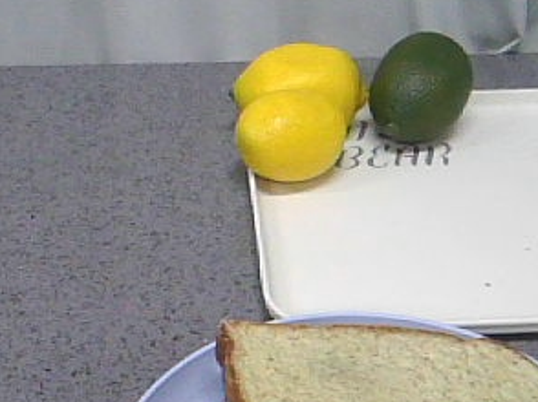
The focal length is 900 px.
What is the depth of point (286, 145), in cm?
55.1
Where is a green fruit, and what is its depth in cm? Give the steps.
Location: (423, 79)
Edge pixels: (395, 139), (445, 37)
Apparent size = sqrt((445 - 395)**2 + (139 - 37)**2) = 114 px
Real size ~ 7.4 cm
Depth = focal length * real size / apparent size = 900 * 7.4 / 114 = 58.4 cm
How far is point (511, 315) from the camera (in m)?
0.484
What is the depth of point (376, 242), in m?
0.537
